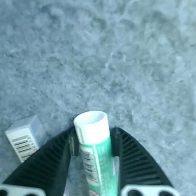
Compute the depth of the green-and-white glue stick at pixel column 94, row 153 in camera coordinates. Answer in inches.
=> 4.1 inches
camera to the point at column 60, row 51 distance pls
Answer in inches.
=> 4.0 inches
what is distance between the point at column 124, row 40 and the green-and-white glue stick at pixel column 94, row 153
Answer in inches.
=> 2.5 inches
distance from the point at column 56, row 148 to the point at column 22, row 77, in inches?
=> 1.8 inches
